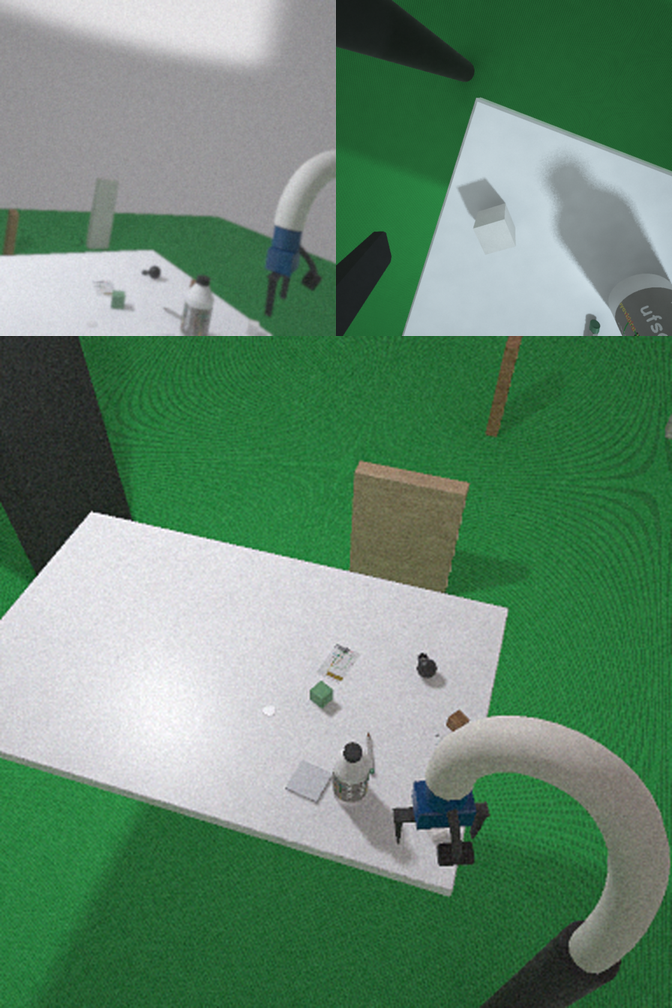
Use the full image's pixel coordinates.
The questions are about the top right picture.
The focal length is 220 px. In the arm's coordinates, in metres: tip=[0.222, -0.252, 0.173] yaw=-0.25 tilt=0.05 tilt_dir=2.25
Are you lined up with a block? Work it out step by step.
Block: at (495, 229)
Spot straight below the gripper: (522, 167)
Offset right in the image ≈ -0.020 m
Offset up in the image ≈ -0.040 m
Image right, in the arm's axes = (cos(yaw), sin(yaw)) = (cos(-0.25), sin(-0.25)) = (0.969, -0.247)
Image up, in the arm's axes = (-sin(yaw), cos(yaw)) = (0.247, 0.969)
Move = offset right · image right + offset up · image up = -0.020 · (0.969, -0.247) + (-0.040) · (0.247, 0.969) = (-0.029, -0.034) m
New position = tip + move = (0.222, -0.252) + (-0.029, -0.034) = (0.193, -0.286) m
Length of the move = √((-0.029)² + (-0.034)²) = 0.045 m
Lined up (within 0.02 m)? 0.045 ≥ 0.02, so no
